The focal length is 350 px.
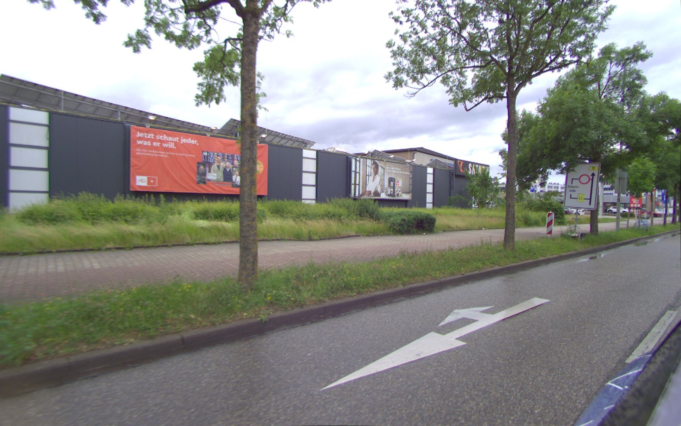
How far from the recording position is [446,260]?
8.26m

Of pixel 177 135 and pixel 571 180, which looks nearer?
pixel 571 180

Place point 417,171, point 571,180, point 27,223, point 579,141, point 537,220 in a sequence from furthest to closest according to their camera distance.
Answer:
point 417,171, point 537,220, point 571,180, point 579,141, point 27,223

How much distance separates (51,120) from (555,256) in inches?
844

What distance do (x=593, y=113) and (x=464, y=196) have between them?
21857 millimetres

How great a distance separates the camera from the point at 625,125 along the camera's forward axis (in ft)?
55.1

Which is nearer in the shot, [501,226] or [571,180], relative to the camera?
[571,180]

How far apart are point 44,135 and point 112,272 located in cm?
1408

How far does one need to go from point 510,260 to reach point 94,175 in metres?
18.6

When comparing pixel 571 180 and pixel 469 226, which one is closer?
pixel 571 180

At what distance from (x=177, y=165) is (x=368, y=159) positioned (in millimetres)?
15446

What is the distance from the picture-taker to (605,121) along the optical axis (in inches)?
585

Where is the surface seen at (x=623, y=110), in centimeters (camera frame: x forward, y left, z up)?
(1572, -1281, 424)

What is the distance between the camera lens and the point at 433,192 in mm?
37214

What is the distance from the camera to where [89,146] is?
17.2 metres

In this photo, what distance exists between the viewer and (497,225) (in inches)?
901

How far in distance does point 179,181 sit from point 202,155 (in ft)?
6.30

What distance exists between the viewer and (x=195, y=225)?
36.9ft

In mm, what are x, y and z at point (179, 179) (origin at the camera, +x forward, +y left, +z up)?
(19595, 8714, 1577)

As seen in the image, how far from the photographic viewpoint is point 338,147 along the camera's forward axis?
33.2 m

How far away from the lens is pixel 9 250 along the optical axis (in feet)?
26.0

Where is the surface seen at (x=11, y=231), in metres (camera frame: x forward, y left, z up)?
(8.81, 8.11, -0.54)

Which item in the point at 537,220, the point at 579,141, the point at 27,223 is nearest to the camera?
the point at 27,223
